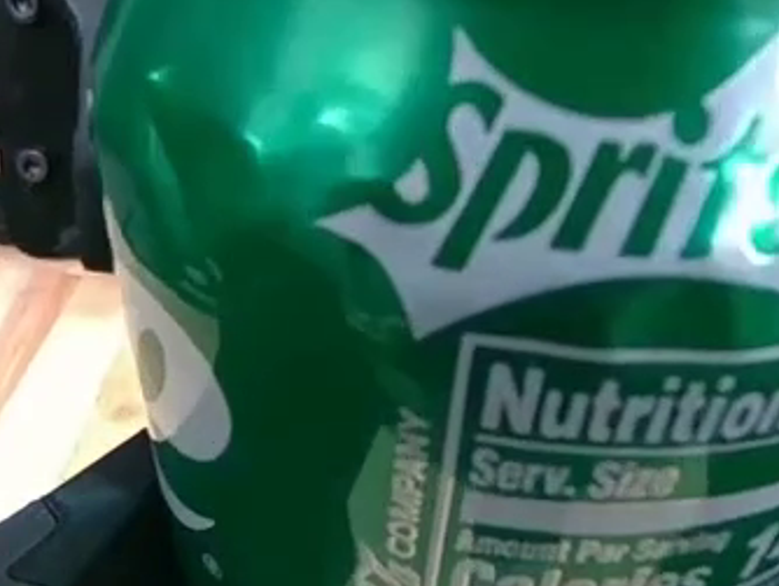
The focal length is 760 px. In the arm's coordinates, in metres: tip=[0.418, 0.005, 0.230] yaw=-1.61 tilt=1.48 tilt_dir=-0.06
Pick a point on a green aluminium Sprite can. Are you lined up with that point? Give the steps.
Green aluminium Sprite can: pixel (565, 166)
Where the gripper would land if it went straight down: below the image
Gap right in the image ≈ -0.010 m
Gap up in the image ≈ -0.045 m (measured in the arm's xy plane; from this camera angle, the point appears above the landing spot)
Image right, in the arm's axes = (cos(yaw), sin(yaw)) = (cos(-1.61), sin(-1.61)) = (-0.039, -0.999)
Image up, in the arm's axes = (-sin(yaw), cos(yaw)) = (0.999, -0.039)
Move = gap right · image right + gap up · image up = -0.010 · (-0.039, -0.999) + (-0.045) · (0.999, -0.039) = (-0.045, 0.012) m
Target = tip + move = (0.418, 0.005) + (-0.045, 0.012) = (0.373, 0.017) m
Distance to move = √((-0.045)² + 0.012²) = 0.047 m
Lined up (within 0.02 m)? 0.047 ≥ 0.02, so no
